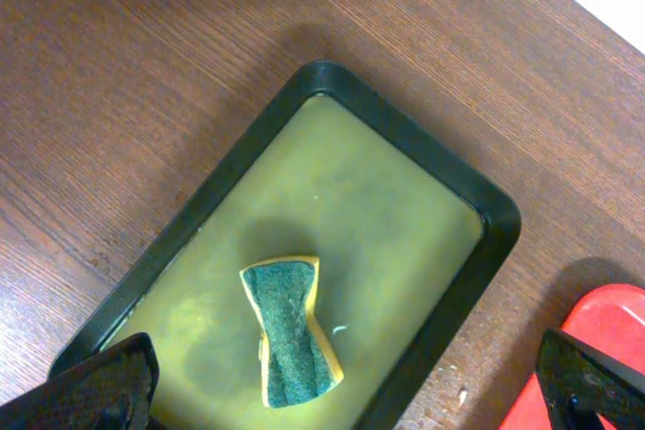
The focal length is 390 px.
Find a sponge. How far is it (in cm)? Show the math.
Position in the image: (290, 329)
Edge pixels: (279, 259), (305, 401)
Size in pixels = sqrt((305 - 279)^2 + (401 - 259)^2) = 144 px
Physical size ≈ 9.2 cm
Depth = focal length * physical size / size in pixels = 390 * 9.2 / 144 = 24.9 cm
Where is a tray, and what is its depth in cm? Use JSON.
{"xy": [385, 192], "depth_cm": 29.9}
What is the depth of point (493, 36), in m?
0.334
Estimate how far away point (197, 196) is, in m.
0.247
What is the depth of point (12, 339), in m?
0.254
